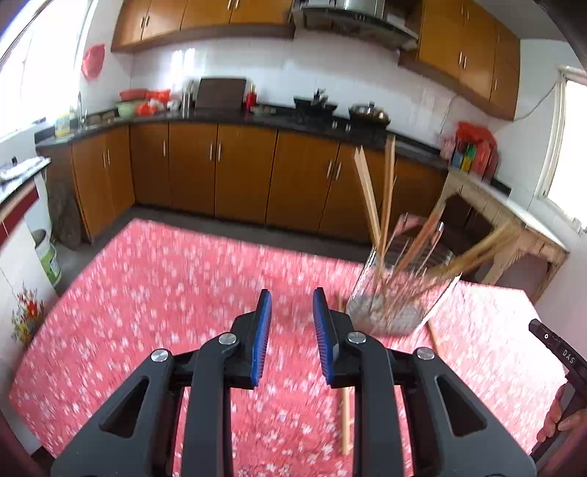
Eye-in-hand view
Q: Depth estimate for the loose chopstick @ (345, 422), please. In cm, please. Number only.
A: 19.4
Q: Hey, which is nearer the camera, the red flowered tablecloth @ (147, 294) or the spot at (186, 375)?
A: spot at (186, 375)
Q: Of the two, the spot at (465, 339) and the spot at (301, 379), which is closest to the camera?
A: spot at (301, 379)
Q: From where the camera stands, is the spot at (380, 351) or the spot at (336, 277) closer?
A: spot at (380, 351)
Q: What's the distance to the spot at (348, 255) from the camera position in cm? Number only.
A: 153.1
